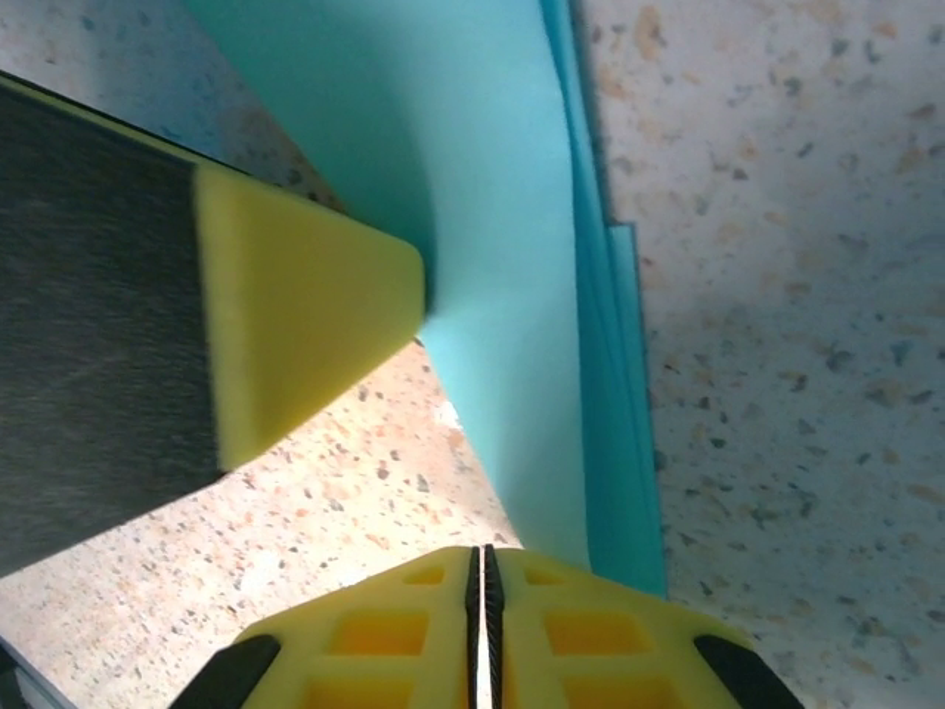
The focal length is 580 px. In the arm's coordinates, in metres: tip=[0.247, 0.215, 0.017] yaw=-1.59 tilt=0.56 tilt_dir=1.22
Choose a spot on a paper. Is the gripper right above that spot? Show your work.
Paper: at (428, 110)
Spot straight below the gripper: (514, 540)
Error right in the picture ≈ -0.014 m
Error up in the picture ≈ 0.072 m
Picture right, in the arm's axes = (cos(yaw), sin(yaw)) = (cos(-1.59), sin(-1.59)) = (-0.019, -1.000)
Picture up, in the arm's axes = (-sin(yaw), cos(yaw)) = (1.000, -0.019)
Move = error right × picture right + error up × picture up = -0.014 × (-0.019, -1.000) + 0.072 × (1.000, -0.019) = (0.072, 0.013) m
Target = tip + move = (0.247, 0.215) + (0.072, 0.013) = (0.319, 0.228) m
Length of the move = √(0.072² + 0.013²) = 0.073 m
Lined up (within 0.02 m)? 0.073 ≥ 0.02, so no
